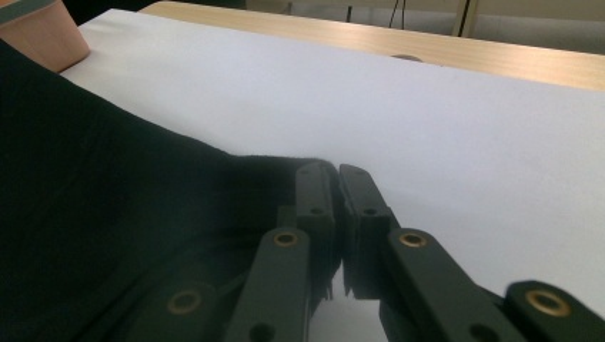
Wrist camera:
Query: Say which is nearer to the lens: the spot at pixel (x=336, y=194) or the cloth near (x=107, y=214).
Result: spot at pixel (x=336, y=194)
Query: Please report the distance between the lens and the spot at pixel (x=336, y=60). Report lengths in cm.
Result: 34.5
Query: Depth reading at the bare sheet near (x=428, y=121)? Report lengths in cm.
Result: 25.9
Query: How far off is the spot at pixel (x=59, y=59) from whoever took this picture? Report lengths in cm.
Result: 41.5
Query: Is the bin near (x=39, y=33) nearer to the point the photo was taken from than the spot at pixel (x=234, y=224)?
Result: No
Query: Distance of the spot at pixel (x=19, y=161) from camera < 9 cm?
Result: No
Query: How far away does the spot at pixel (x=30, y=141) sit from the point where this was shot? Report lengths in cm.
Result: 19.9
